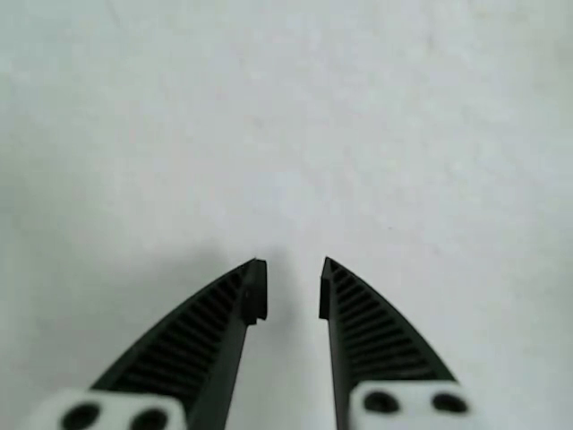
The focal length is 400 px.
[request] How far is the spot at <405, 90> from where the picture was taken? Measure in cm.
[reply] 17.5 centimetres
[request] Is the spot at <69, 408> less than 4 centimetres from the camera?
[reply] nope
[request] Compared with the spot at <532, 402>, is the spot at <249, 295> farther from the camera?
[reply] nope
